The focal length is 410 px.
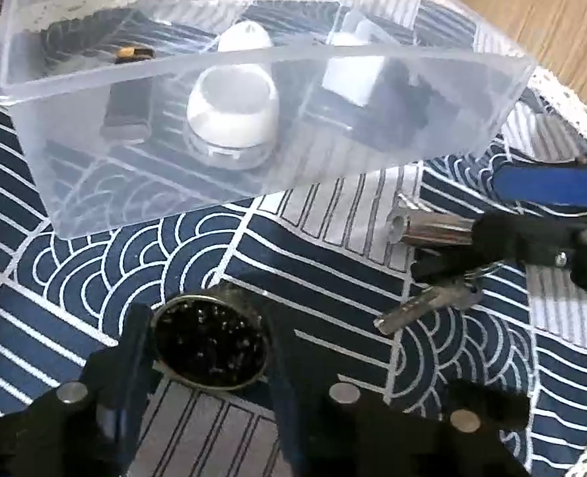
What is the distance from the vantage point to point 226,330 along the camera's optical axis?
10.8 cm

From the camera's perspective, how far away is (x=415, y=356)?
14.9cm

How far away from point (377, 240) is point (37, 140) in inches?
5.48

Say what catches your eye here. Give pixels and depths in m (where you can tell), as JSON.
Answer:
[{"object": "silver metal tube", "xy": [431, 229], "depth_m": 0.172}, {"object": "round black cap", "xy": [211, 344], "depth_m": 0.109}, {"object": "clear plastic bin", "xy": [421, 131]}, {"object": "white cube", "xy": [346, 78], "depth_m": 0.135}, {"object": "small dark stick", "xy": [131, 105], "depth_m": 0.102}, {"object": "key", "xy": [428, 306], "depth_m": 0.162}]

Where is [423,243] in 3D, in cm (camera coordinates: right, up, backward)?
(5.9, -0.3, -17.6)

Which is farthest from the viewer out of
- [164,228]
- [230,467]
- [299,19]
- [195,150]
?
[299,19]

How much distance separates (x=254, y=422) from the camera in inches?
4.74

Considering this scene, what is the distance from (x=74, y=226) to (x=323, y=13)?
0.878ft

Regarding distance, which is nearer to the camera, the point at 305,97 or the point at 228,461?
the point at 228,461

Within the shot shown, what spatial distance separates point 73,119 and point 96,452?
85 millimetres

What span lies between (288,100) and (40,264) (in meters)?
0.108

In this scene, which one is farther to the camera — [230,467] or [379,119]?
[379,119]

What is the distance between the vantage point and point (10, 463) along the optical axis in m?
0.056

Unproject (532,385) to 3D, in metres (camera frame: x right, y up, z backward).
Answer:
(0.109, -0.064, -0.148)

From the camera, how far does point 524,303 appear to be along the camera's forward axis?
0.583 ft

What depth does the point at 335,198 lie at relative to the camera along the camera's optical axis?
18.5 cm

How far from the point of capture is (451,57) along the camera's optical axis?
0.150m

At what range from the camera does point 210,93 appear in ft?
0.369
